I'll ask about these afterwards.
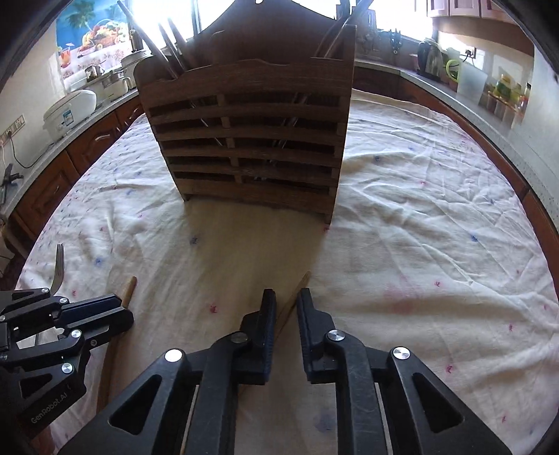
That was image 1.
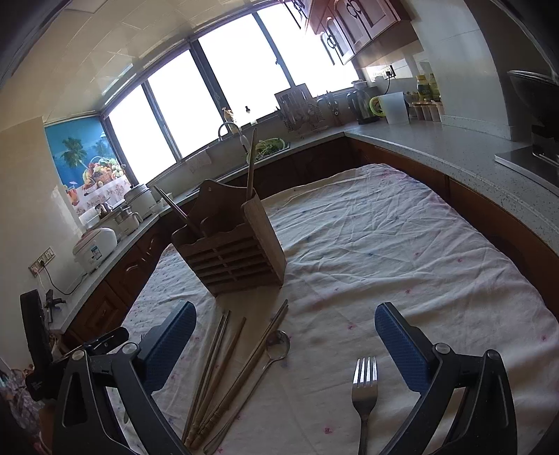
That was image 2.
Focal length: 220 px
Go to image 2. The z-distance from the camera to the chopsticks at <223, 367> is 235 mm.
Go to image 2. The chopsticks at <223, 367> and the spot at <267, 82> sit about 2078 mm from each other.
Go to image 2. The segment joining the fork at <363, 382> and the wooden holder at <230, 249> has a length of 245 mm.
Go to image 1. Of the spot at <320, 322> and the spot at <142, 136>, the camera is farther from the spot at <142, 136>.
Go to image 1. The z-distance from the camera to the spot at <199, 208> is 179 mm.
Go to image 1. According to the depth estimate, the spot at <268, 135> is 119 mm from the camera.
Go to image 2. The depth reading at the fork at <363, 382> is 157 mm.
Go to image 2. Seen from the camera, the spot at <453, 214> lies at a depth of 285 mm.
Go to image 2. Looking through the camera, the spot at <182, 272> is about 521 mm away.
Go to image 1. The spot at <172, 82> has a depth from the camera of 96 mm.
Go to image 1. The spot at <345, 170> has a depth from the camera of 204 mm.
